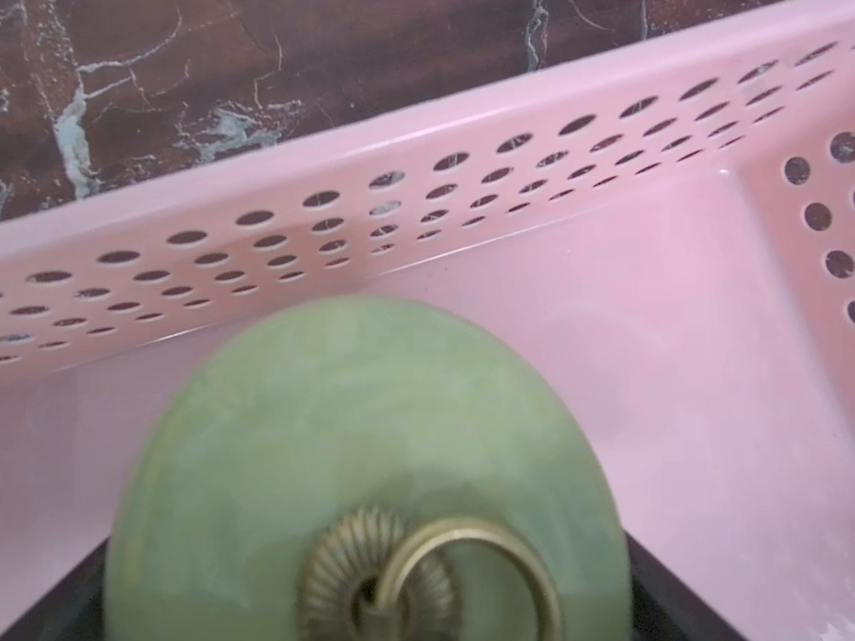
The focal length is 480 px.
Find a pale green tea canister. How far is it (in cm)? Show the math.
Location: (349, 437)
Opposite edges: (123, 497), (612, 497)
Span in the image = 612 - 123 = 489 px
Physical span: about 7.5 cm
Depth = focal length * physical span / span in the image = 480 * 7.5 / 489 = 7.4 cm
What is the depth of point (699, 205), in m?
0.17
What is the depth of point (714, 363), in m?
0.16
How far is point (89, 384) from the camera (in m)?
0.16
